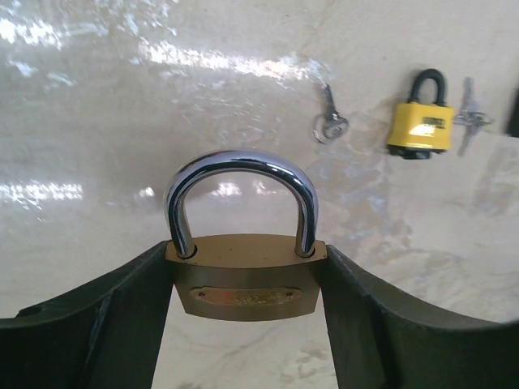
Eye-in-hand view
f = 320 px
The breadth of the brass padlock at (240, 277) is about 5.4 centimeters.
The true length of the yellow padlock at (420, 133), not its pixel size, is 7.1 centimeters.
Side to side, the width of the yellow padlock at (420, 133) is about 4.5 centimeters.
